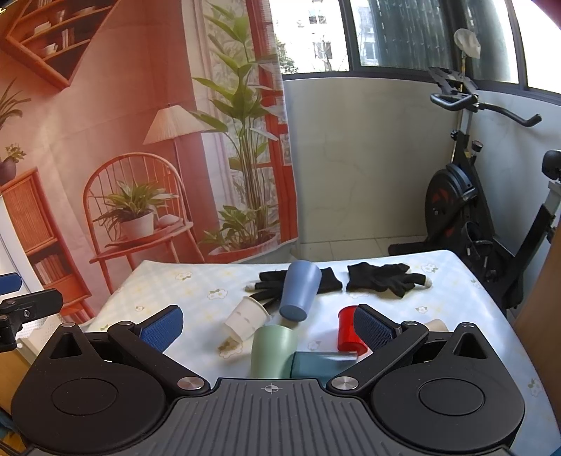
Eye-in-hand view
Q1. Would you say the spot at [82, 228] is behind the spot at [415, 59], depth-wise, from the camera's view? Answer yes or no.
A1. no

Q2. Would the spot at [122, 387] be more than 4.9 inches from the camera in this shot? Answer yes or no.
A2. no

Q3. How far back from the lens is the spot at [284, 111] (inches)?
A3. 40.3 inches

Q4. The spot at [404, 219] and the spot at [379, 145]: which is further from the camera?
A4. the spot at [404, 219]

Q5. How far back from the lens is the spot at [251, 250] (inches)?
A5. 48.1 inches

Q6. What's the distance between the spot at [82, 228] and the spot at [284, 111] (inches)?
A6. 37.4 inches

